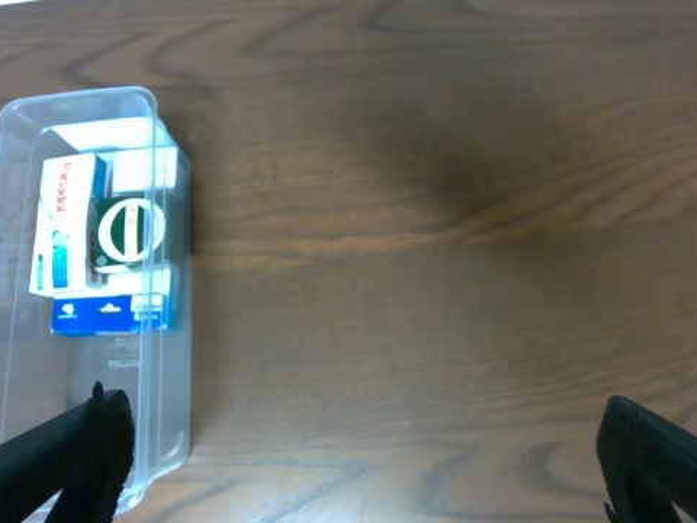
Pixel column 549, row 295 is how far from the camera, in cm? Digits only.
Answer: 41
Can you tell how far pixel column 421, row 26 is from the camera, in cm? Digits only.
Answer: 50
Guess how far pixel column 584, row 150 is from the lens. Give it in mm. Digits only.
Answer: 446
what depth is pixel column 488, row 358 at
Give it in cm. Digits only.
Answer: 41
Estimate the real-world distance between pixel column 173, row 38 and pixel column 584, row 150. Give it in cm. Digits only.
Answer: 45
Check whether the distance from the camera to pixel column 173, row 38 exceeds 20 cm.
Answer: Yes.
